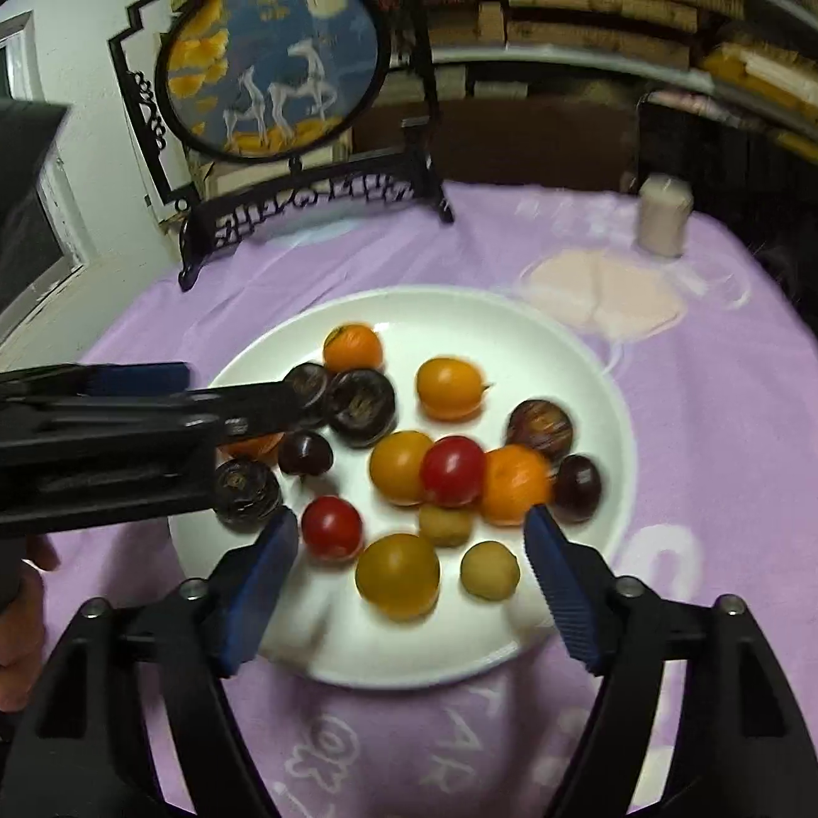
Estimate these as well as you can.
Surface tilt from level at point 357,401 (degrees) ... 38°
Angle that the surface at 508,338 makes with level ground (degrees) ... 38°
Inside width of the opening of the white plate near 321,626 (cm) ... 24.3 cm
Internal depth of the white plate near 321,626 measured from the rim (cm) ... 2.9 cm
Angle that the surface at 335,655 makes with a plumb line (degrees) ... 34°
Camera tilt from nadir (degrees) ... 43°
